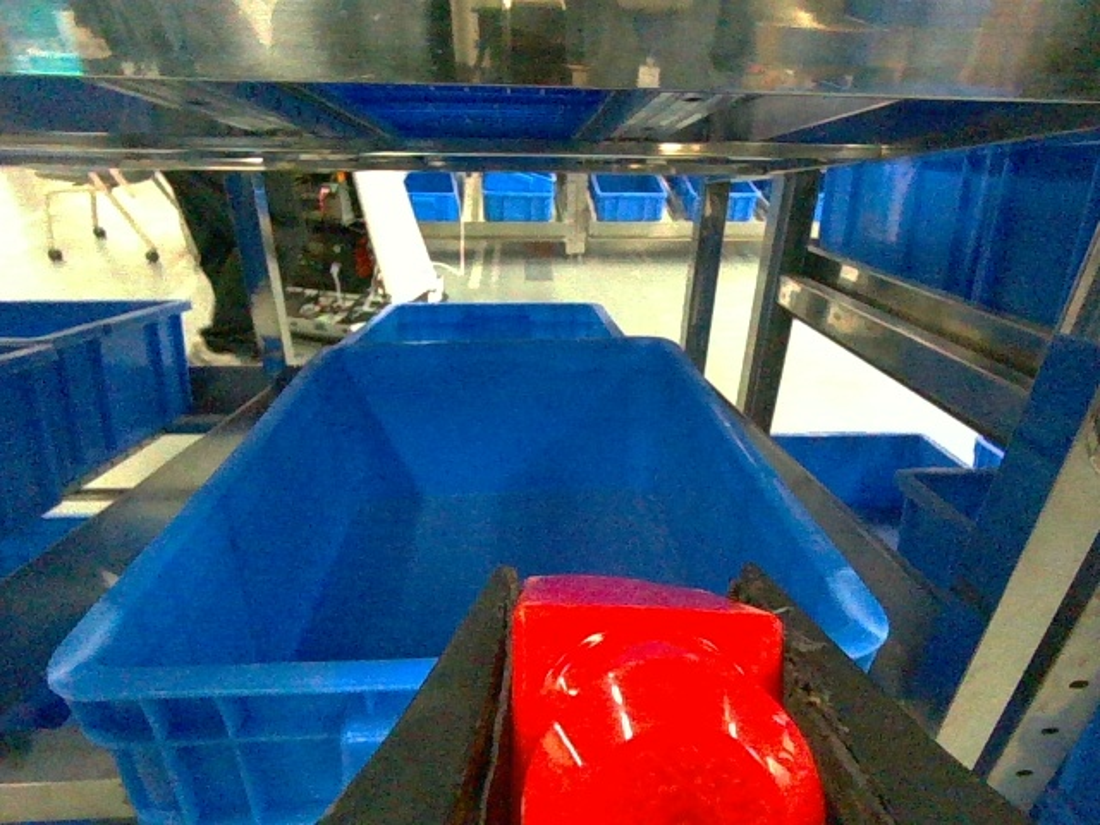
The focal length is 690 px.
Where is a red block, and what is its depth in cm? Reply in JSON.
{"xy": [650, 721], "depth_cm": 6.5}
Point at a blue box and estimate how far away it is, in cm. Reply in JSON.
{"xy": [265, 643], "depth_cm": 42.1}
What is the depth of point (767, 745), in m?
0.062
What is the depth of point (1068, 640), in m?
0.447
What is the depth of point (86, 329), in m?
0.812
